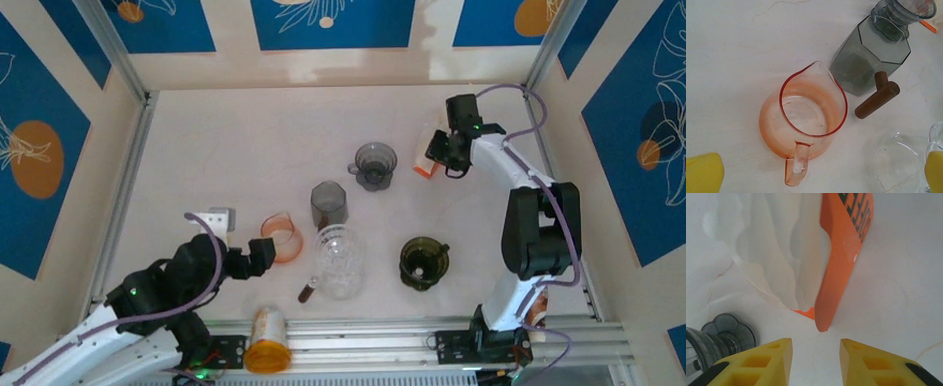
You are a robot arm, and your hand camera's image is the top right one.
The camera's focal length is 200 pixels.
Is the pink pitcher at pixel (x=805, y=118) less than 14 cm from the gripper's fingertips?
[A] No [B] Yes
A
